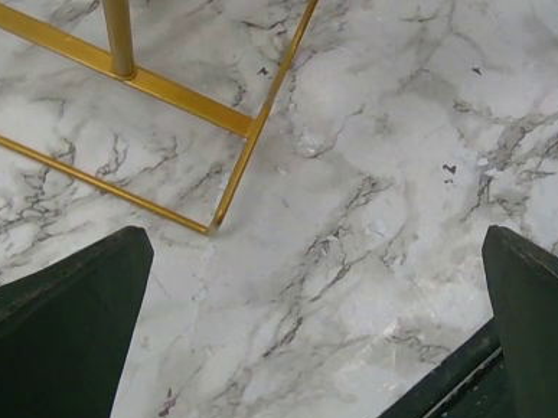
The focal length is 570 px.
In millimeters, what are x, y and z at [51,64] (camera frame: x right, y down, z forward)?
(-131, -84, 335)

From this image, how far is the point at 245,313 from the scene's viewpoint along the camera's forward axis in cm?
32.7

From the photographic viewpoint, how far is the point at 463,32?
0.39 metres

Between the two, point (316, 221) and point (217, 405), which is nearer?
point (217, 405)

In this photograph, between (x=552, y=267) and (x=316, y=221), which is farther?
(x=316, y=221)

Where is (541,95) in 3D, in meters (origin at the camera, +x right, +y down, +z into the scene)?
(0.192, -0.083, 0.391)

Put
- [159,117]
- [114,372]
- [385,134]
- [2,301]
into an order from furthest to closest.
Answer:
[385,134] → [159,117] → [114,372] → [2,301]

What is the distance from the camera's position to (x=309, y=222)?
34.3cm

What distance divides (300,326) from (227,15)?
7.85 inches

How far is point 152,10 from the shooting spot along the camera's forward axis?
1.157 ft

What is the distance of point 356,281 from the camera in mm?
341

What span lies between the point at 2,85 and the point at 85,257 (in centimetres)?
24.7

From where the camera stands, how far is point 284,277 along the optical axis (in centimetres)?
33.4

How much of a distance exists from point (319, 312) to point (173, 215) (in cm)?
10.0

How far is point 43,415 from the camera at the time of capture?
104mm

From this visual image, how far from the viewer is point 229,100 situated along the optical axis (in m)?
0.35

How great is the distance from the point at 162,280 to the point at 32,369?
224 millimetres

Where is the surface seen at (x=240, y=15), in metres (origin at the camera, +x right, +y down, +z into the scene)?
(-0.025, -0.125, 0.362)

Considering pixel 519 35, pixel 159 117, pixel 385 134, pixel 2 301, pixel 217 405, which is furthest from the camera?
pixel 519 35

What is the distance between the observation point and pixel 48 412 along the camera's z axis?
106 millimetres

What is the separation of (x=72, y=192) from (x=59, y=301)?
0.752 ft

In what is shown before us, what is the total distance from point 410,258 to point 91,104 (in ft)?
0.69

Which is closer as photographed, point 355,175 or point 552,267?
point 552,267
